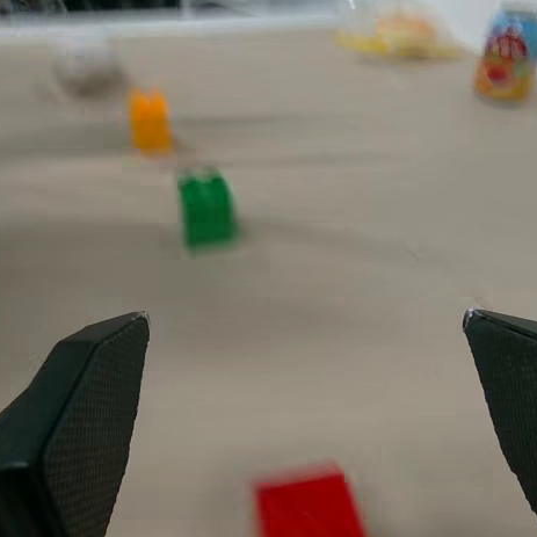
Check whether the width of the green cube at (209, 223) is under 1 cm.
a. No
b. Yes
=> a.
